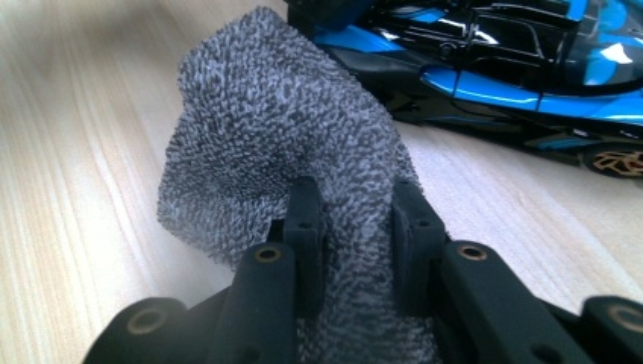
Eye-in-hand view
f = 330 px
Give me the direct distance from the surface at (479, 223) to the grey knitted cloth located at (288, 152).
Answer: 0.074 meters
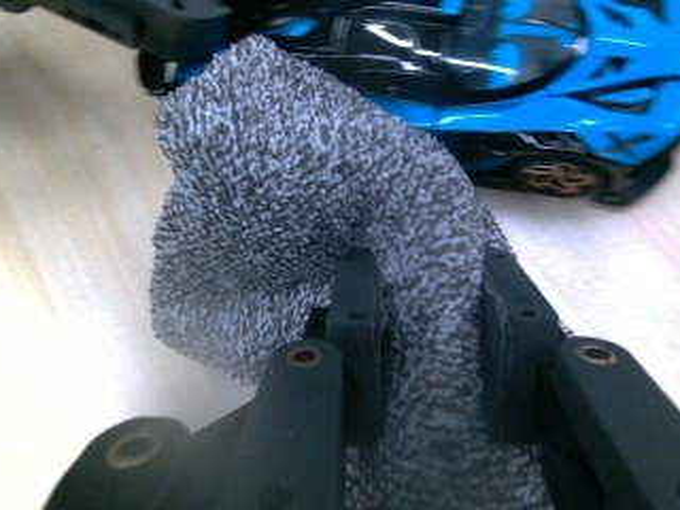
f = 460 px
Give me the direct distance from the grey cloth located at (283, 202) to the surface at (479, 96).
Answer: 0.057 meters
